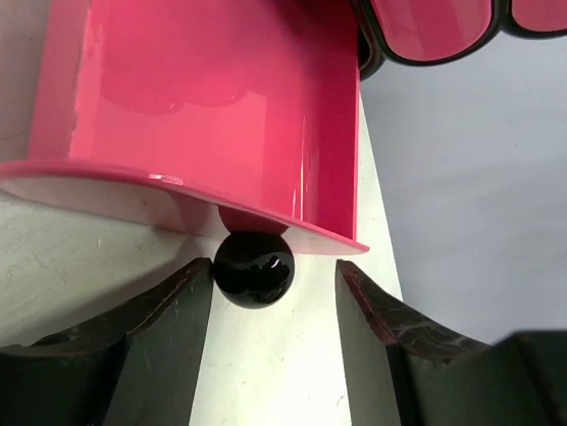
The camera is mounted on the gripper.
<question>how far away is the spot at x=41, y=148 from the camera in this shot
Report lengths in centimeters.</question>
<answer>about 7.8 cm</answer>
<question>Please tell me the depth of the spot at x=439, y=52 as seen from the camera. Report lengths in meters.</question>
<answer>about 0.216 m</answer>
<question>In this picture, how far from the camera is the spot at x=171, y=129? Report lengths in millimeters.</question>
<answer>about 145 mm</answer>
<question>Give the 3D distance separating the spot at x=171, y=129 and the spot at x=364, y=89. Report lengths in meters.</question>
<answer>about 0.370 m</answer>
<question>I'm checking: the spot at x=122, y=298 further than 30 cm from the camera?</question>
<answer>no</answer>
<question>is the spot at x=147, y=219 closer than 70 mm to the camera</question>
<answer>no</answer>
